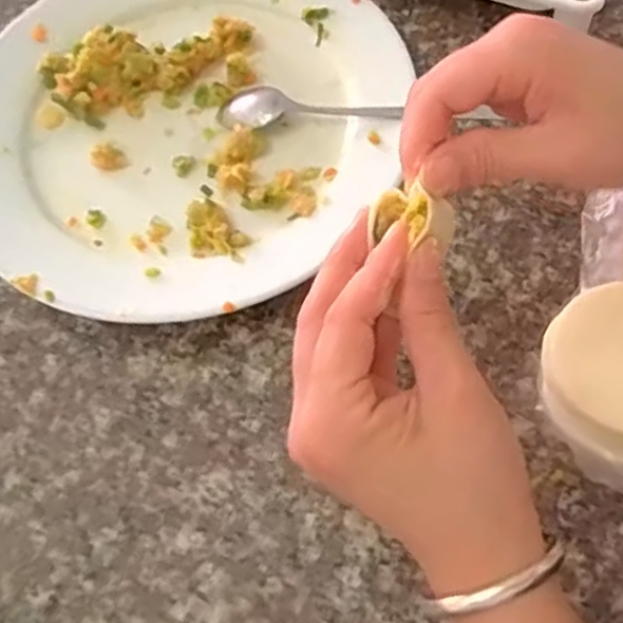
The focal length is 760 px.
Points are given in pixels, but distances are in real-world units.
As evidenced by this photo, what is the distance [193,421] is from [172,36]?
237mm

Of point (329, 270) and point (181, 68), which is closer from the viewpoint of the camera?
point (329, 270)

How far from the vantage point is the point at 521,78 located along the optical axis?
0.254 m

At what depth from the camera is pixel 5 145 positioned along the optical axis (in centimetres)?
42.1

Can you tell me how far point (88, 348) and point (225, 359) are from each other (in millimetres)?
68

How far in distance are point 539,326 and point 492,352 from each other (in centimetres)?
2.7

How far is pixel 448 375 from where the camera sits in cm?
25.6

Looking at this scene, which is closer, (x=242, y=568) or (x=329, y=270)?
(x=329, y=270)

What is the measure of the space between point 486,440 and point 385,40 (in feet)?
0.860

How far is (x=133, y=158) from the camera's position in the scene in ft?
1.369

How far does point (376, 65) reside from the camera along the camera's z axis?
1.370 feet

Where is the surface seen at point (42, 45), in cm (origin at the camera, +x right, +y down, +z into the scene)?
(-15.6, -15.6, 44.6)

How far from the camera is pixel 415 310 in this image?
0.864ft

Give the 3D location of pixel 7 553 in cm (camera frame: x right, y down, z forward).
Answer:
(-12.7, 10.1, 35.4)

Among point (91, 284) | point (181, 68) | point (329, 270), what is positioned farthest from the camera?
point (181, 68)

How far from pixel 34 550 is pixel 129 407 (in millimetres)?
69

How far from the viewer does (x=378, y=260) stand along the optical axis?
0.262 m

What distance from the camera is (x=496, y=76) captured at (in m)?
0.254

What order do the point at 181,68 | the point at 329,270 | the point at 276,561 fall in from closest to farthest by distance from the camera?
the point at 329,270 → the point at 276,561 → the point at 181,68

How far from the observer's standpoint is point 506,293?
1.236 feet

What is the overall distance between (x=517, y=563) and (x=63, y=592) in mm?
195

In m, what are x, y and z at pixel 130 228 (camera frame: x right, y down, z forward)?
(-0.092, -0.044, 0.401)

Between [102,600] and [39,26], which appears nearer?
[102,600]
